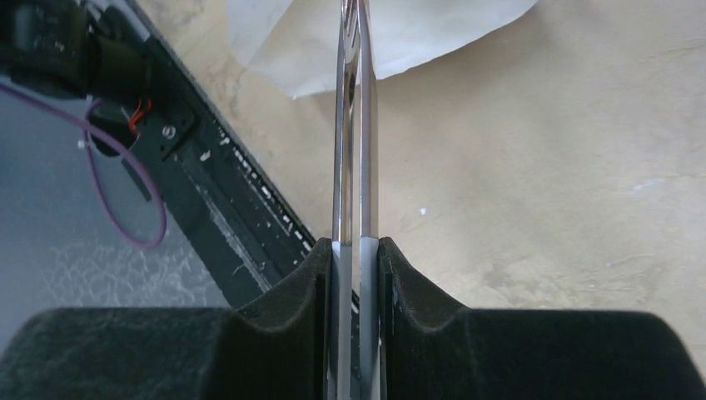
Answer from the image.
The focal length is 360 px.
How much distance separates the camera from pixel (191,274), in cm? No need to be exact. It's about 39 centimeters away.
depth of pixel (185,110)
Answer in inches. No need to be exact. Its depth is about 15 inches.
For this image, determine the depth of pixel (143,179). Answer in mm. The depth is 413 millimeters.
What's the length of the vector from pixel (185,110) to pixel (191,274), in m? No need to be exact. approx 0.18 meters
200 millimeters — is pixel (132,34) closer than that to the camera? no
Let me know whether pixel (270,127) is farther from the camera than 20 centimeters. yes
